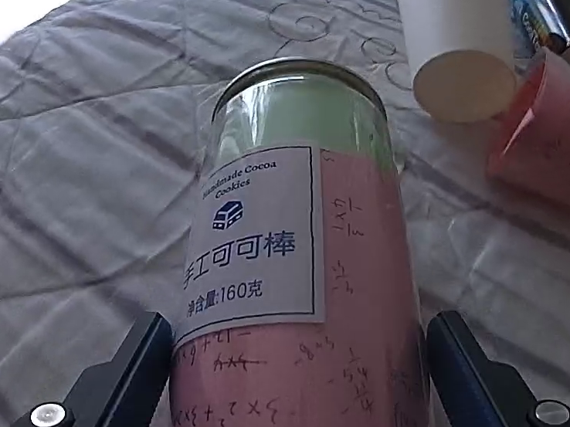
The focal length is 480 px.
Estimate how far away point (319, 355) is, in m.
0.089
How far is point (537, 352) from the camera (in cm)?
15.7
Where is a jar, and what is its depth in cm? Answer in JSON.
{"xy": [300, 401], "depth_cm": 8.3}
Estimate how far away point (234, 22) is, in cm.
27.3
